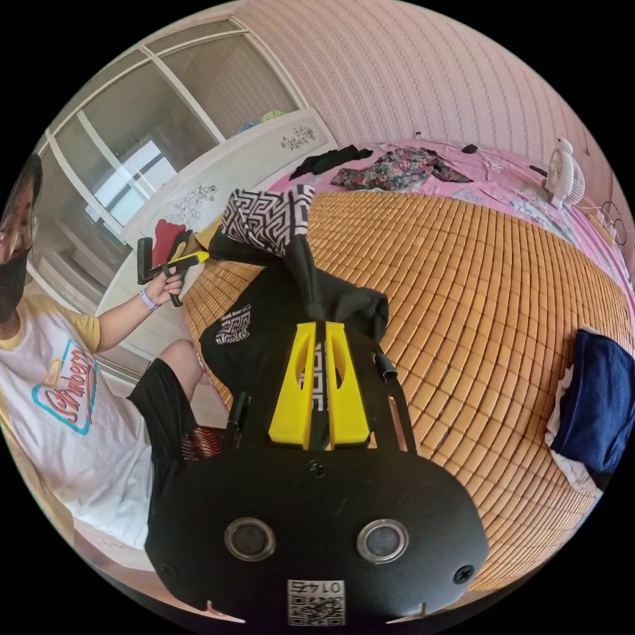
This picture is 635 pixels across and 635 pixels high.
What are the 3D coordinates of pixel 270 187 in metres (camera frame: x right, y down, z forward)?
(-0.364, -1.012, 1.135)

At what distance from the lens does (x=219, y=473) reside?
4.0 centimetres

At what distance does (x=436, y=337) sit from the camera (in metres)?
0.261

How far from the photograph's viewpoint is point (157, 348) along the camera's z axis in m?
1.138

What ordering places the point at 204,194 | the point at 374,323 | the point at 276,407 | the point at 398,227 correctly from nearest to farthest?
the point at 276,407 → the point at 374,323 → the point at 398,227 → the point at 204,194

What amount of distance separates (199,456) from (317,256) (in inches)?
25.61

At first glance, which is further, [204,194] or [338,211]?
[204,194]

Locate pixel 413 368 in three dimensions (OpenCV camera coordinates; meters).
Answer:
(0.141, 0.066, 0.254)

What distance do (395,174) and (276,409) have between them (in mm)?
796

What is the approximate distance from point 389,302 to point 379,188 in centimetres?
54.3

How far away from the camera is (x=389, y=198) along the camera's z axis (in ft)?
1.711

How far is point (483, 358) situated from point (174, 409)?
0.716m

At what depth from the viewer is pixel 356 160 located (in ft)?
3.020

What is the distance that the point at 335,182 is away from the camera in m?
0.737

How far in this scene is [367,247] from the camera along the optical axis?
43.3cm

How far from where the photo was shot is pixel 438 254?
1.106 feet

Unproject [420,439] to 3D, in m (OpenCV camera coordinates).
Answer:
(0.137, 0.156, 0.201)

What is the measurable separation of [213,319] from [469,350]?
64.9 cm

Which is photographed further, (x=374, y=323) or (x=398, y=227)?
(x=398, y=227)

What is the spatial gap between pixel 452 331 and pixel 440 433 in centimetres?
15.7

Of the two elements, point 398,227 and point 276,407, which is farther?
point 398,227

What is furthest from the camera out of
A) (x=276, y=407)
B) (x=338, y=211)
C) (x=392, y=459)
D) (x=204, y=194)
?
(x=204, y=194)

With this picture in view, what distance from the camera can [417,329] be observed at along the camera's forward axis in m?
0.284
